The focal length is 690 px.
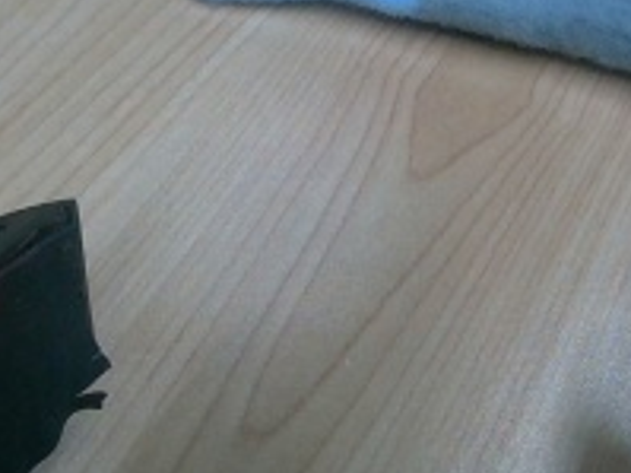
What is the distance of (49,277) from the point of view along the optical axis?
81 millimetres

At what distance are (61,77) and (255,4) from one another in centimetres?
4.7

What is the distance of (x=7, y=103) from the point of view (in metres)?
0.147

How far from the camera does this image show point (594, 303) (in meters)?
0.119

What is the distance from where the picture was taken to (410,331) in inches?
4.61

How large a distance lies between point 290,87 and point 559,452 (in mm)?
90

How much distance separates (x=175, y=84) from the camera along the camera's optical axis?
14.9cm

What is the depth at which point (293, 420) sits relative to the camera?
0.109 meters

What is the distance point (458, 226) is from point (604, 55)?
2.14 inches

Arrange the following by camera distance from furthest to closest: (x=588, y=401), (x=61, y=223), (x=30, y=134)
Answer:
(x=30, y=134) → (x=588, y=401) → (x=61, y=223)

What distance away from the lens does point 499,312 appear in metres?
0.119

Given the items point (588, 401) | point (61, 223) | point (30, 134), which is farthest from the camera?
point (30, 134)

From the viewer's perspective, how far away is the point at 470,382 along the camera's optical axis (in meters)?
0.112

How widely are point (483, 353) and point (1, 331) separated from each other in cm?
7.4

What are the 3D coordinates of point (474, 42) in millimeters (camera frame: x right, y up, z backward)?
(37, 45, -156)

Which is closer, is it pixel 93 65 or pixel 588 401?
pixel 588 401

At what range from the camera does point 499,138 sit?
0.459 ft

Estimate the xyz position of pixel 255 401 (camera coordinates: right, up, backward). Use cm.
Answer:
(-0.9, -2.6, -11.1)

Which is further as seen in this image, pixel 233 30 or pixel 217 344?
pixel 233 30

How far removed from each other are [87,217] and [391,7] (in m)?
0.081

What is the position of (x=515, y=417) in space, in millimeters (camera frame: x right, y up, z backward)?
(32, -29, -109)

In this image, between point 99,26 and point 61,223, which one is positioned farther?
point 99,26

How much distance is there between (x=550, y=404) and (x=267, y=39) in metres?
0.099
